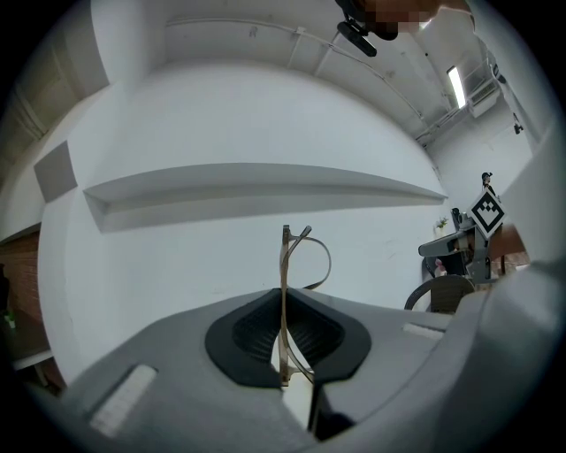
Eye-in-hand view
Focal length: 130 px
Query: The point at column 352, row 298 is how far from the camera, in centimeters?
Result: approximately 61.5 centimeters
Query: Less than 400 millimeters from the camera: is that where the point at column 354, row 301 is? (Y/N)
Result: N
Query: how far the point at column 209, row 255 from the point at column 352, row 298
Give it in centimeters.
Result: approximately 73.3 centimeters
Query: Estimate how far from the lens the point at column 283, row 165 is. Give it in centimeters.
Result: approximately 53.0 centimeters
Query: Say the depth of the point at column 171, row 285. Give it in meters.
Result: approximately 0.402 meters
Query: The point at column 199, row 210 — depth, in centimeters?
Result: approximately 52.2 centimeters
